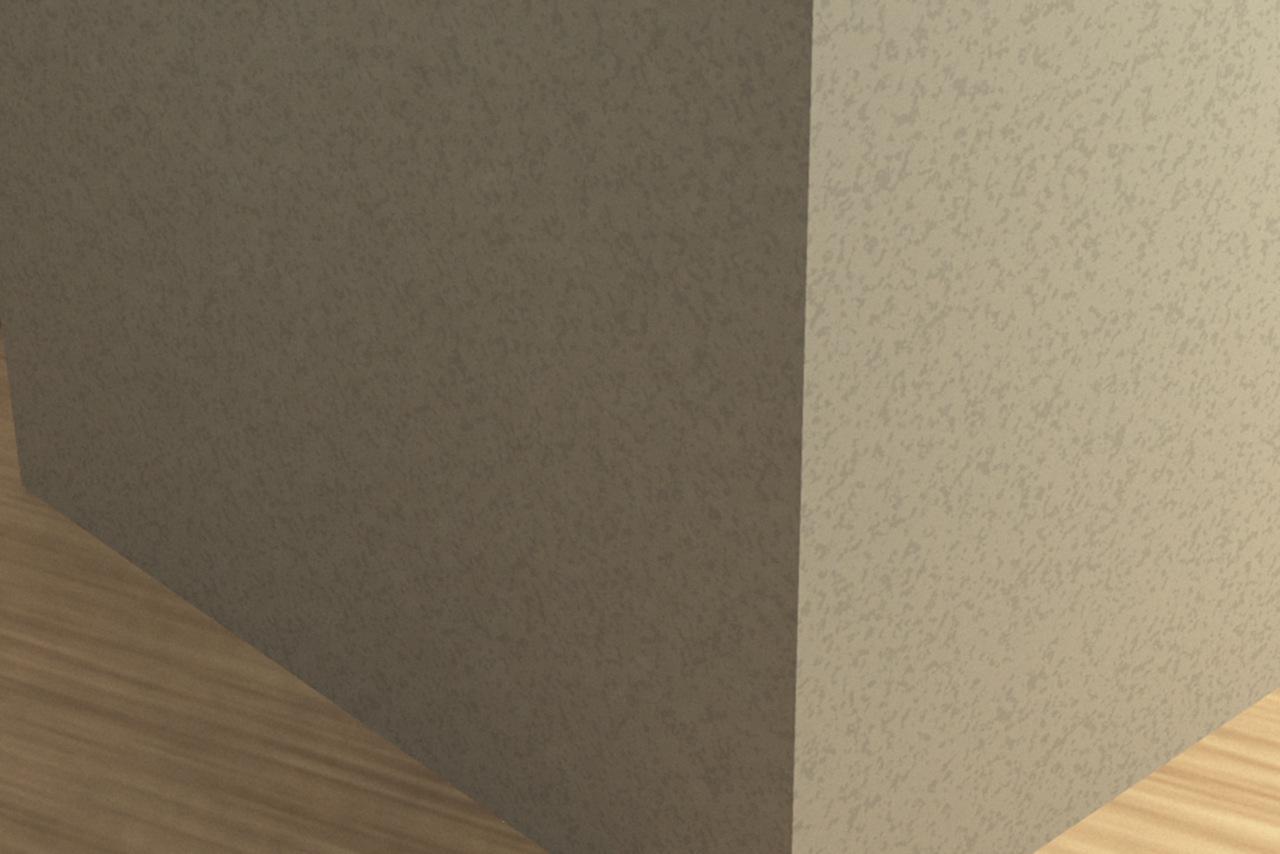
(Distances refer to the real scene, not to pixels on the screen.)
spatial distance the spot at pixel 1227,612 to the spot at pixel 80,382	26 cm.
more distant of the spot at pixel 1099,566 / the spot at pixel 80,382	The spot at pixel 80,382.
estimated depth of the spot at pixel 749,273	55 cm.
